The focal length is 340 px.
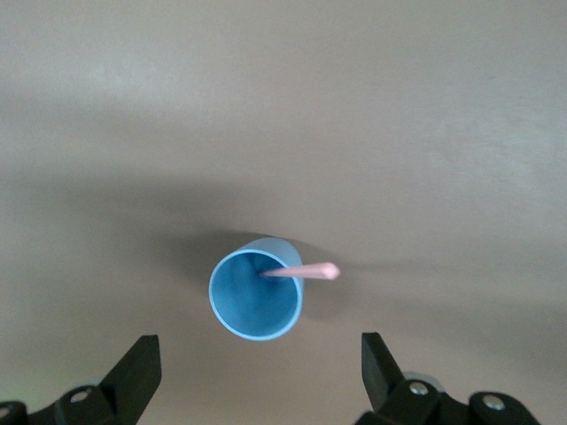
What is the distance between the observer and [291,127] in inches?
14.11

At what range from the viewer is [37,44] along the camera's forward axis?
0.386 meters

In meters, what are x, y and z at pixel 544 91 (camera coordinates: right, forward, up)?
(0.243, 0.318, 0.115)

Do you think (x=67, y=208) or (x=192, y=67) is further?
(x=67, y=208)

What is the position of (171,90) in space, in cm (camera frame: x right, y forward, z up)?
(-12.4, 37.2, 13.4)

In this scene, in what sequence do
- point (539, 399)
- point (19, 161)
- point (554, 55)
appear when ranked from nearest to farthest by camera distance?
point (554, 55) → point (539, 399) → point (19, 161)

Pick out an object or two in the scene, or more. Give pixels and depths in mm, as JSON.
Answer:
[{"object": "blue cup", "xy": [254, 297], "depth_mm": 354}, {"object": "pale-pink chopstick", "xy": [302, 272], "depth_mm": 284}]

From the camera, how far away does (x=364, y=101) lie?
34.4cm

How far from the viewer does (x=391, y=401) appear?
9.9 centimetres

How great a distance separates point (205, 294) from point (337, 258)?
6.31 inches

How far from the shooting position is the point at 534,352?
0.356 meters

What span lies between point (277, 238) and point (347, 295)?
9.9cm

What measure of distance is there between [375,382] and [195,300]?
0.316m

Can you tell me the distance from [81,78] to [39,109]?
67 millimetres

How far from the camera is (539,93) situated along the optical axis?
1.047ft

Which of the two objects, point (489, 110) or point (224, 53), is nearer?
point (489, 110)

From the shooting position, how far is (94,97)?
0.386 meters

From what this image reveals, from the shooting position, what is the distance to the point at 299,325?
1.285 ft
